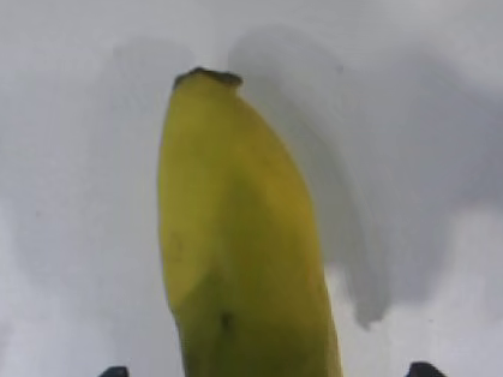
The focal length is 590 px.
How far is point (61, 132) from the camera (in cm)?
14.1
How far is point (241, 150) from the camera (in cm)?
11.4
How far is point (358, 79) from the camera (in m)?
0.13
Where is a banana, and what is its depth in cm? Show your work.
Position in the image: (244, 277)
Edges: (179, 334), (329, 308)
Span in pixels = sqrt((329 - 179)^2 + (334 - 308)^2) = 152 px
Actual span ≈ 3.1 cm
Depth = focal length * actual span / span in pixels = 590 * 3.1 / 152 = 12.0 cm
